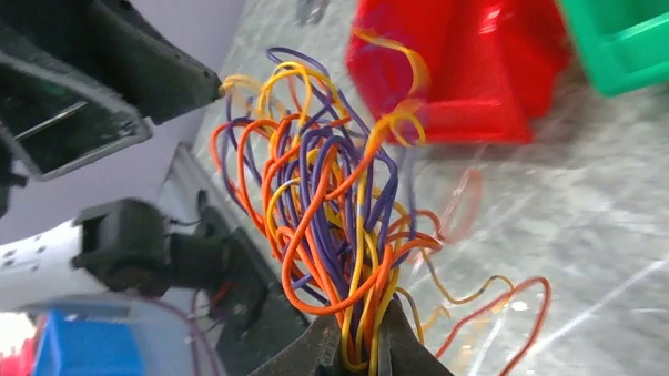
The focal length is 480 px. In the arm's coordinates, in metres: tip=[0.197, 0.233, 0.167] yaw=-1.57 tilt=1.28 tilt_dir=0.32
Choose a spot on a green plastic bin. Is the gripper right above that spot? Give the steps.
Green plastic bin: at (655, 31)
Where the gripper would land: (593, 337)
Error right in the image ~ 0.064 m
Error up in the image ~ 0.125 m
Image right, in the arm's axes = (cos(yaw), sin(yaw)) = (cos(-1.57), sin(-1.57)) = (0.001, -1.000)
Image up, in the arm's axes = (-sin(yaw), cos(yaw)) = (1.000, 0.001)
Move = error right * image right + error up * image up = 0.064 * (0.001, -1.000) + 0.125 * (1.000, 0.001) = (0.125, -0.064) m
New position = tip + move = (0.197, 0.233) + (0.125, -0.064) = (0.322, 0.169) m
Length of the move = sqrt(0.125**2 + (-0.064)**2) = 0.140 m
Lined up (within 0.02 m)? 0.140 >= 0.02, so no
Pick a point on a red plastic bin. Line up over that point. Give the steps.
Red plastic bin: at (505, 79)
Where the gripper would land: (593, 337)
Error right in the image ~ -0.002 m
Error up in the image ~ 0.127 m
Image right, in the arm's axes = (cos(yaw), sin(yaw)) = (cos(-1.57), sin(-1.57)) = (0.001, -1.000)
Image up, in the arm's axes = (-sin(yaw), cos(yaw)) = (1.000, 0.001)
Move = error right * image right + error up * image up = -0.002 * (0.001, -1.000) + 0.127 * (1.000, 0.001) = (0.127, 0.002) m
New position = tip + move = (0.197, 0.233) + (0.127, 0.002) = (0.324, 0.235) m
Length of the move = sqrt(0.127**2 + 0.002**2) = 0.127 m
Lined up already (within 0.02 m)? 0.127 >= 0.02, so no
